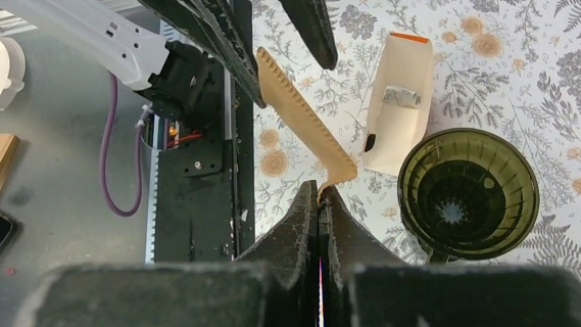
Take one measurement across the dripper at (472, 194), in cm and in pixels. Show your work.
Actual size ≈ 10.5 cm
Opposite edges: (397, 194), (538, 194)
Size in pixels = 538 - 397 = 141 px
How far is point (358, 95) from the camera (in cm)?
59.2
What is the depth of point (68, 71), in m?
0.705
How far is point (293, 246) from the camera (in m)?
0.087
